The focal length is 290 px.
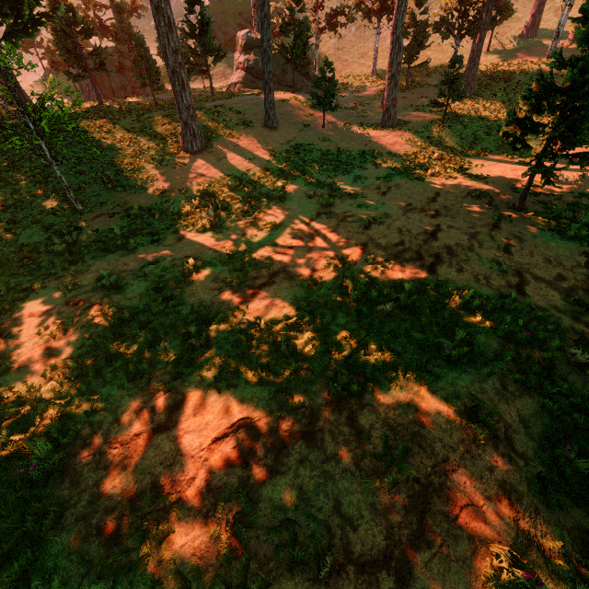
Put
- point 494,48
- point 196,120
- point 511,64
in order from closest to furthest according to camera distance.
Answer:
1. point 196,120
2. point 511,64
3. point 494,48

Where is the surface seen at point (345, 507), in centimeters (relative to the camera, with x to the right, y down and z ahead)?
(71, 298, 412)

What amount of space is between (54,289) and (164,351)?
528cm

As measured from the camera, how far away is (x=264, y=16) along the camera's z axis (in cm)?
1541

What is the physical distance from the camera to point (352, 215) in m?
11.0

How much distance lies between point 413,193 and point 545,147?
459 centimetres

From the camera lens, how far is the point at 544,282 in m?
7.82

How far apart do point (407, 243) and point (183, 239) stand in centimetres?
774

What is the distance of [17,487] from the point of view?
4594 mm

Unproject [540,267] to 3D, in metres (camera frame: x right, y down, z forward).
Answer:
(7.01, -0.77, 8.38)

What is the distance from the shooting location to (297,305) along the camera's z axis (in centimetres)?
714

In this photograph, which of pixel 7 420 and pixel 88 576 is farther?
pixel 7 420

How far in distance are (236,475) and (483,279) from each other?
23.9 ft

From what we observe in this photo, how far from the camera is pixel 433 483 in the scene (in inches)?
167

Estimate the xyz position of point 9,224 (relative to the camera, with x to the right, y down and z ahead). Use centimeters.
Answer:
(-1134, -280, 1173)

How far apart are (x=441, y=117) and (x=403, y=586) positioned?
2477 centimetres

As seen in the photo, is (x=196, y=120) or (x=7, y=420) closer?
(x=7, y=420)

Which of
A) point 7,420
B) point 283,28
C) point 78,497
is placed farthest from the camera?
point 283,28

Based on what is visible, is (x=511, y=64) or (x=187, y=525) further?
(x=511, y=64)

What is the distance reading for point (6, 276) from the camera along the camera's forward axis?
9750 millimetres

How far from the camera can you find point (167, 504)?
168 inches

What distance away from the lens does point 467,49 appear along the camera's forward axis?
30688mm

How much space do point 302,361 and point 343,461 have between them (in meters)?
1.97
